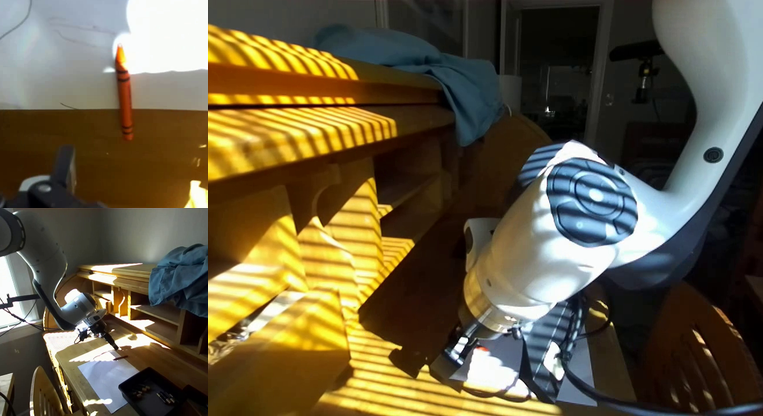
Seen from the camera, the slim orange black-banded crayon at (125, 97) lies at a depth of 8.2 inches.
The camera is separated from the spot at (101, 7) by 6.5 inches.
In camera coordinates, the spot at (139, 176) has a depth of 11.2 inches.
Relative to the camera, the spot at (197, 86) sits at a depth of 7.3 inches.
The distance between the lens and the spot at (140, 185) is 11.7 inches.
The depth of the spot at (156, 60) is 7.1 inches.
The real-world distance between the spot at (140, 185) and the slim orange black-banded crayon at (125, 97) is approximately 4.8 inches.
